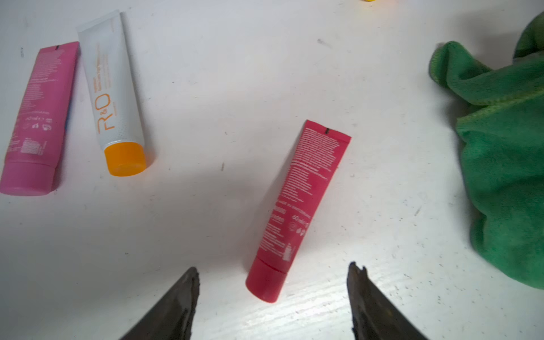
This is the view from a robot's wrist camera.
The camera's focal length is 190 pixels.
What's the end-to-end length of the red toothpaste tube seen at 322,145?
Lengthwise, the red toothpaste tube seen at 322,145 comes in at around 5.9 in.

For a two-finger grasp, how wide is the red toothpaste tube seen at 322,145?
The width of the red toothpaste tube seen at 322,145 is 1.2 in.

How far does the green cloth seen at 488,165 sit from the red toothpaste tube seen at 322,145?
Measured in 3D, the distance from the red toothpaste tube seen at 322,145 to the green cloth seen at 488,165 is 5.7 in.

Camera-to-green cloth seen at 488,165 range?
The green cloth seen at 488,165 has a depth from the camera of 6.5 in.

